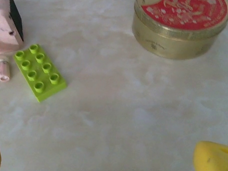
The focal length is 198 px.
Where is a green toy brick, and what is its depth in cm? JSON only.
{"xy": [40, 72], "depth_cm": 19.6}
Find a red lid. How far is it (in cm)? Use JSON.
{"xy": [180, 16], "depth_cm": 19.3}
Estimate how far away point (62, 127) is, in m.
0.174
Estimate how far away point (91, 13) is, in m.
0.262
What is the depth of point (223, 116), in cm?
17.5
